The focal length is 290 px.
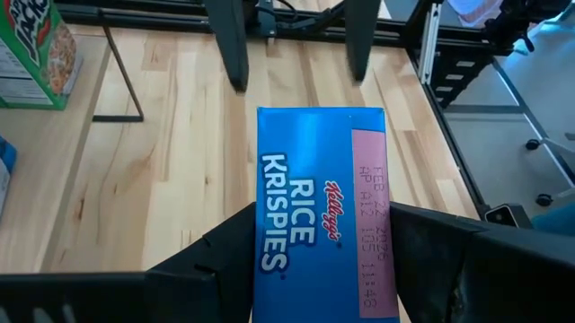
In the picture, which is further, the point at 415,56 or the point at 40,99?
the point at 415,56

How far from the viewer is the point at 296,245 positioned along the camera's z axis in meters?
0.086

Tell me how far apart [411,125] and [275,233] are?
0.526 metres

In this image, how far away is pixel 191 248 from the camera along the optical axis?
6.8cm

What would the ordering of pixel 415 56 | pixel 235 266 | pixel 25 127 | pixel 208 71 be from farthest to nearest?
pixel 415 56
pixel 208 71
pixel 25 127
pixel 235 266

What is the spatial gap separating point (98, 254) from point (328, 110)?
370mm

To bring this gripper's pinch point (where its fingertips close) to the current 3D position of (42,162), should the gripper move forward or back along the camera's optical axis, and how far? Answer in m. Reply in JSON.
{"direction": "forward", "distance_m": 0.130}

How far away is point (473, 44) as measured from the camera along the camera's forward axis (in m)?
0.681

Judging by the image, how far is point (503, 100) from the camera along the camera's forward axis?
6.730 ft

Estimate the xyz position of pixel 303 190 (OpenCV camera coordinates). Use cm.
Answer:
(0.4, 0.8, 9.0)

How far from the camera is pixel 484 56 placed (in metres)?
0.699

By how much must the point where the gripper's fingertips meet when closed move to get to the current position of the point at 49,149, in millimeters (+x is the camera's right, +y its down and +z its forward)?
(-216, -32, 137)

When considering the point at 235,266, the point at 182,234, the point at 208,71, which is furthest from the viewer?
the point at 208,71

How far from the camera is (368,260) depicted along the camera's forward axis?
8.7 cm

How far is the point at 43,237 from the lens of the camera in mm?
213

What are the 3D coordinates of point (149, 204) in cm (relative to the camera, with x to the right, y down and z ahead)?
(-18.8, 5.3, 38.8)

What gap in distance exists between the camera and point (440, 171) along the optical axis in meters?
0.504

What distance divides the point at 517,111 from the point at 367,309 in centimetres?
252.4

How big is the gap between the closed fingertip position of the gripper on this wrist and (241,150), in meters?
0.361

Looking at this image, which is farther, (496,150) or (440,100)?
(496,150)

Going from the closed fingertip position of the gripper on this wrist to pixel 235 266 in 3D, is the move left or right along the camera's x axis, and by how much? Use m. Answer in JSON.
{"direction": "left", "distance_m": 0.024}

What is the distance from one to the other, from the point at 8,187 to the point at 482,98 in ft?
7.972

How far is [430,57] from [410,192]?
31.4 cm

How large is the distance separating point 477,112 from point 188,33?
1.998 metres

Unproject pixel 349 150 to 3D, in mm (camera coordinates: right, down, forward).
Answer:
(19, -5, 94)

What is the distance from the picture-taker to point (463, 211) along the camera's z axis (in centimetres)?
47.2

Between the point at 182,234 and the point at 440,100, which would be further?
the point at 440,100
